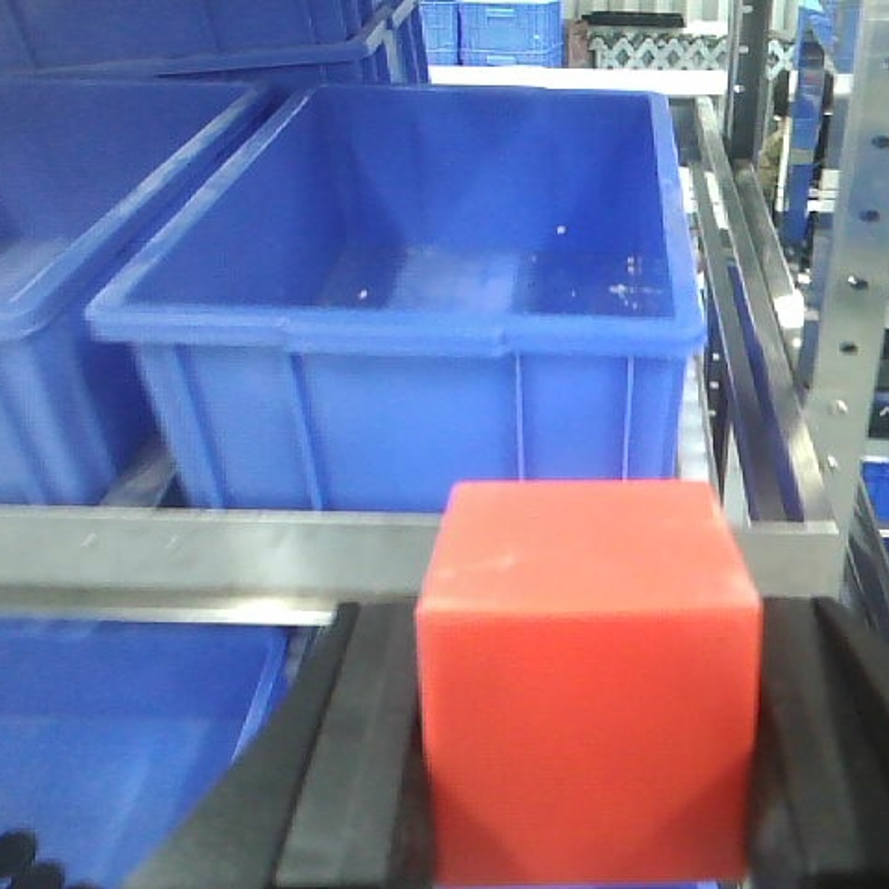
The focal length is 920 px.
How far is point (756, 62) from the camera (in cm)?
121.8
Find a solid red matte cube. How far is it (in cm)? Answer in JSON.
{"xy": [589, 610], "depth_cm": 8.6}
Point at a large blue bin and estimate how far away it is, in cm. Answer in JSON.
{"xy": [428, 287], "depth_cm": 91.1}
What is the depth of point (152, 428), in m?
0.687
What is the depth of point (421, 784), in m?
0.089
